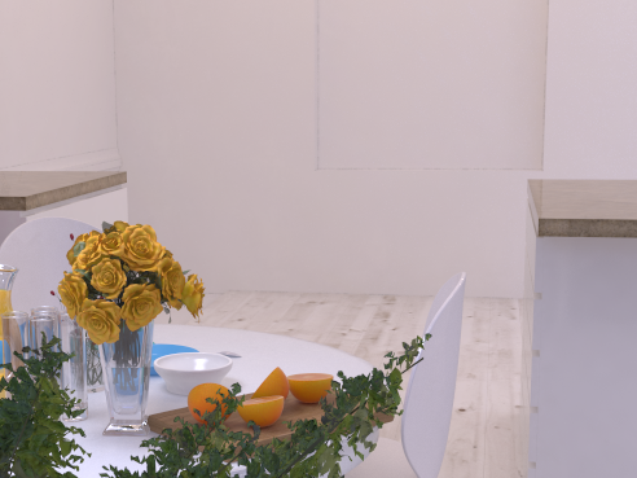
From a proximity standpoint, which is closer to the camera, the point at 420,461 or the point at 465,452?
the point at 420,461

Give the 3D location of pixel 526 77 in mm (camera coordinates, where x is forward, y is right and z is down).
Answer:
(6376, 1113, -870)

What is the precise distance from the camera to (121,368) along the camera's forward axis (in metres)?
1.81

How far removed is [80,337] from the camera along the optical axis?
6.18 feet

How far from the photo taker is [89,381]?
207 centimetres

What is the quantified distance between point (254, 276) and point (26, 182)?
8.56 ft

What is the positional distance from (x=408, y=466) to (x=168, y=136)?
454 centimetres

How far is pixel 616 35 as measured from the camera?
6.15 meters

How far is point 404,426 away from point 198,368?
0.44 m

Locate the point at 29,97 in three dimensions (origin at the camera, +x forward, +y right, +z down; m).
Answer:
(5.34, -1.36, -0.66)

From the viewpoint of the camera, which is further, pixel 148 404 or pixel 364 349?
pixel 364 349

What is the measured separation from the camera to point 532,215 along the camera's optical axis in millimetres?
3558

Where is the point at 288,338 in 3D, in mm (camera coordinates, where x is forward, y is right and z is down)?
(2533, -68, 220)

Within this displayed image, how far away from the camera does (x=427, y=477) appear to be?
6.76 feet

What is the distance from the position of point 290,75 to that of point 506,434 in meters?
3.04

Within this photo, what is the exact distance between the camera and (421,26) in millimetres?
6424

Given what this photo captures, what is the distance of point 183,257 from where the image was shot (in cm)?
666

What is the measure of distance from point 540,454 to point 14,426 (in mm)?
2807

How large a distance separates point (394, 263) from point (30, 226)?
3702 mm

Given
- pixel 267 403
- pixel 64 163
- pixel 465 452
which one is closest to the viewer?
pixel 267 403

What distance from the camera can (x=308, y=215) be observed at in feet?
21.4

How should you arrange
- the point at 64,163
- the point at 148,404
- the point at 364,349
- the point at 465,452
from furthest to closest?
1. the point at 64,163
2. the point at 364,349
3. the point at 465,452
4. the point at 148,404

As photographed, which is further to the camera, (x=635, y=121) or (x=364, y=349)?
(x=635, y=121)
